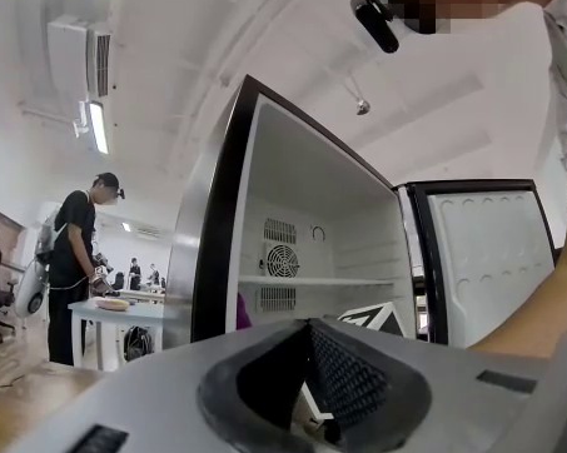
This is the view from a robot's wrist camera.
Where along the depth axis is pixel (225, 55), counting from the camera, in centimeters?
Approximately 187.5 cm
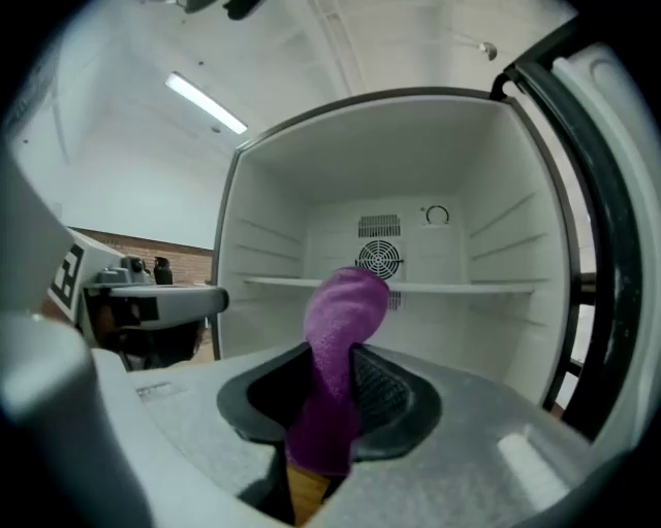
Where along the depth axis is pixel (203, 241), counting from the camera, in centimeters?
Approximately 250.1 cm
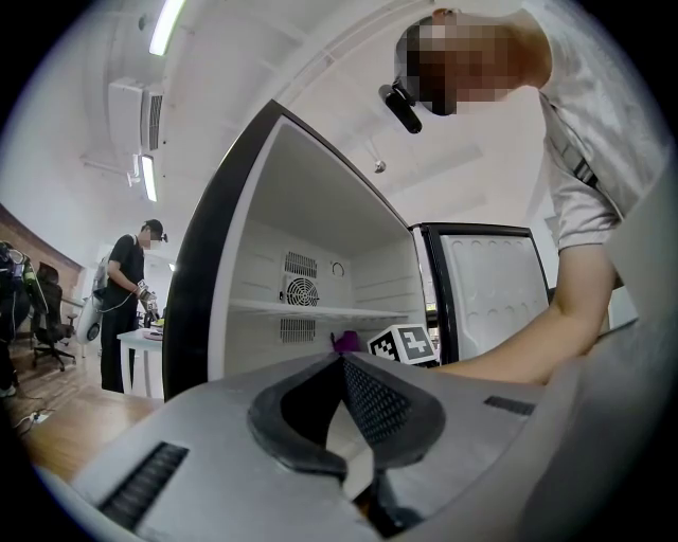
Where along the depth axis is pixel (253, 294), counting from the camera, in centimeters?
Approximately 27.4 cm
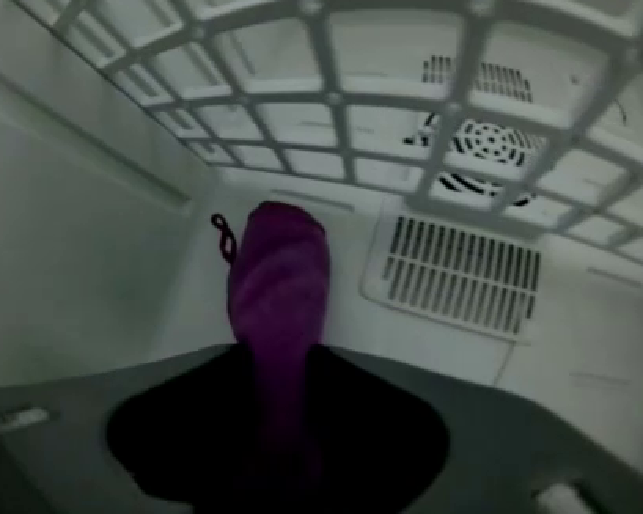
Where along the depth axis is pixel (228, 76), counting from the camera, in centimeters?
Approximately 6.1 cm
